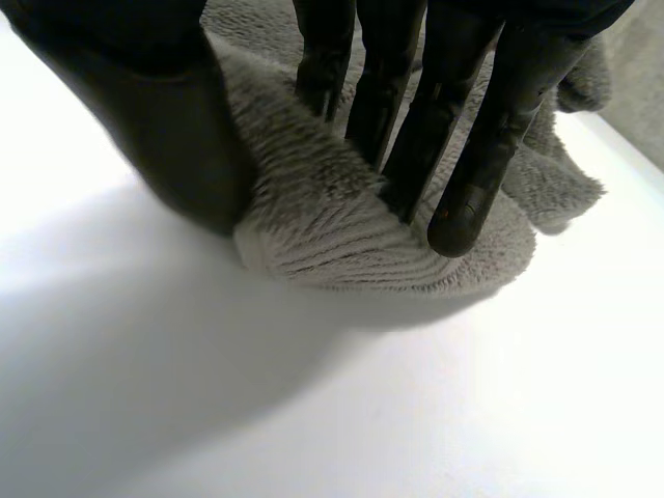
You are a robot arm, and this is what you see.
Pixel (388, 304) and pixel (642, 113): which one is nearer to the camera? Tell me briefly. Pixel (388, 304) is in front.
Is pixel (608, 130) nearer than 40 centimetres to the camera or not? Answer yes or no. No
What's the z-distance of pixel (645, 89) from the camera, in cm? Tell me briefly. 61.8 centimetres or so.
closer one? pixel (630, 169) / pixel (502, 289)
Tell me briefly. Pixel (502, 289) is in front.
